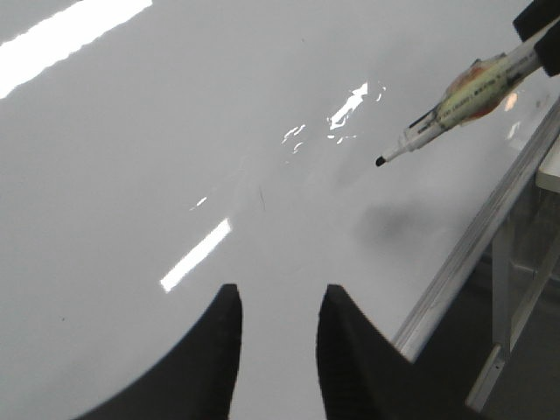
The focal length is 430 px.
- How far from the camera would you say the marker @ 454,101 is? In centimetres, please.
- 23.8 centimetres
- Depth of the board @ 174,157 from the viewer? In centimetres, please.
- 24.6 centimetres
- Could you estimate how far the surface at 45,122 is from the camera? In centimetres, please.
- 22.1 centimetres
- How far back from the lens is the surface at 252,191? In centimetres, please.
- 26.1 centimetres
